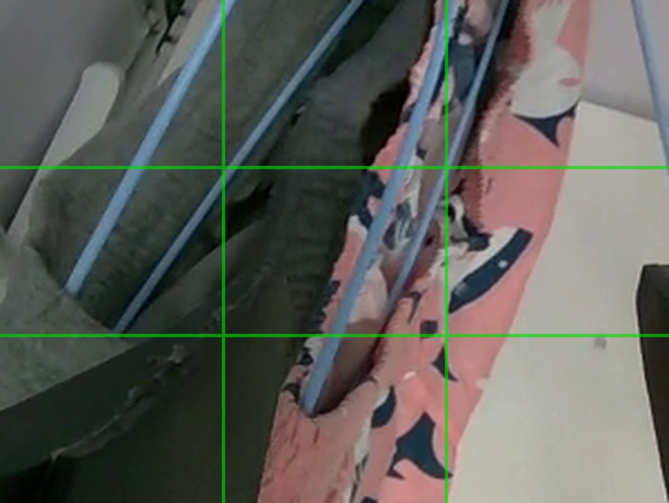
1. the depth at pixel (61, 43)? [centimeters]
64.7 cm
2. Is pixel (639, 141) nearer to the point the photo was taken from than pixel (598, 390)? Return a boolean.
False
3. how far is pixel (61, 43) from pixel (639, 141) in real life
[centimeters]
45.9 cm
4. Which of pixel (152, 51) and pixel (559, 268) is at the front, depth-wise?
Pixel (559, 268)
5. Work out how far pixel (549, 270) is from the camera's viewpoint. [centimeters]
64.2 cm
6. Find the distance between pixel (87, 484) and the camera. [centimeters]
7.8 cm
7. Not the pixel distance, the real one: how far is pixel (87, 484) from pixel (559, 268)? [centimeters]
59.7 cm
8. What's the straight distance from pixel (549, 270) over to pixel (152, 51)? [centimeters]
38.2 cm
